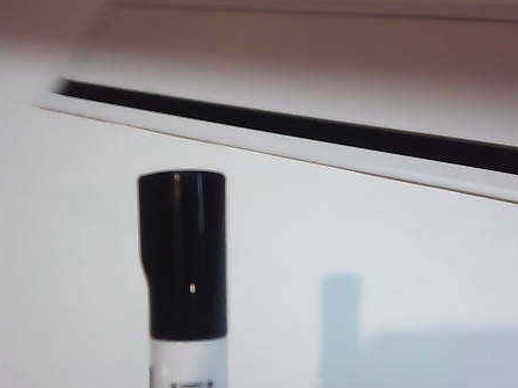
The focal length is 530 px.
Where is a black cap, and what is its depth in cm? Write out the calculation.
Location: (182, 203)
Edges: (181, 170), (184, 339)
Size in pixels = √((184 - 181)² + (339 - 170)²) = 169 px
Actual size ≈ 3.1 cm
Distance = focal length × actual size / size in pixels = 530 × 3.1 / 169 = 9.7 cm
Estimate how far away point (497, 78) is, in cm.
26.2
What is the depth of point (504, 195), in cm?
23.0
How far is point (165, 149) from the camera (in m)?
0.326
